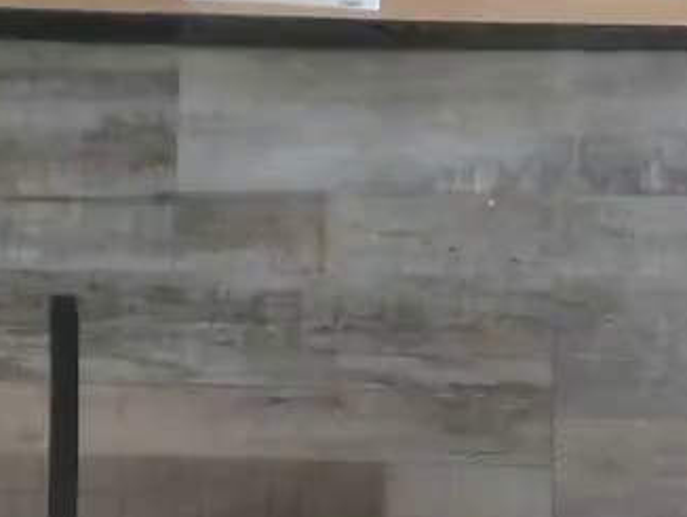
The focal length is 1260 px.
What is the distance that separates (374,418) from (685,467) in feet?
0.652

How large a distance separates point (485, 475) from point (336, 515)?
0.099 metres

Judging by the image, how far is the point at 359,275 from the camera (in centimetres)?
82.0

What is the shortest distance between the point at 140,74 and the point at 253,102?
7.7 centimetres

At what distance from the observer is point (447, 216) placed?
82.1cm

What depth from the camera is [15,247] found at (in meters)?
0.834

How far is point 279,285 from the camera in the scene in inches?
32.37

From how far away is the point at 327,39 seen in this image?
2.700ft

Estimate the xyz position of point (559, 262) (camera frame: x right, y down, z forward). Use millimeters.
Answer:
(139, 3, 813)

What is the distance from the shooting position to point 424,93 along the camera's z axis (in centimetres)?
83.3

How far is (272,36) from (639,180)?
0.254m

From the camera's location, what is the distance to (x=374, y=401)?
81.1 cm

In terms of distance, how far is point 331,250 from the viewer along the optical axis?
2.700 feet

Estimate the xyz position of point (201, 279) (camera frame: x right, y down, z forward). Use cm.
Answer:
(-9.2, 1.4, 82.5)

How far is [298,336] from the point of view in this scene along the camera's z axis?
818mm

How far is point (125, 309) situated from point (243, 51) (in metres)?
0.186

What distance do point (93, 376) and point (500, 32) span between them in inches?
13.33

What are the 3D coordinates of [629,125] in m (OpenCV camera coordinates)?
(0.185, -0.086, 0.822)
